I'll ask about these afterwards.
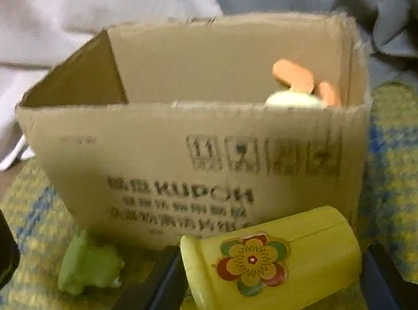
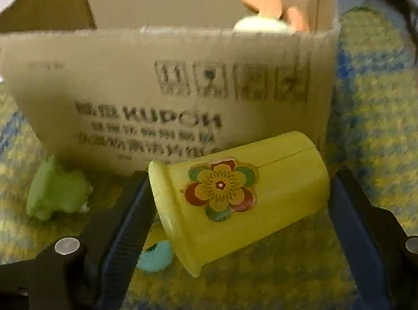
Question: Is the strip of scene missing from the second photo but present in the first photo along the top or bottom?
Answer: top

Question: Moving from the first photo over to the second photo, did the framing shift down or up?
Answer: down

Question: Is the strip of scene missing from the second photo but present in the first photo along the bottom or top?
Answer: top

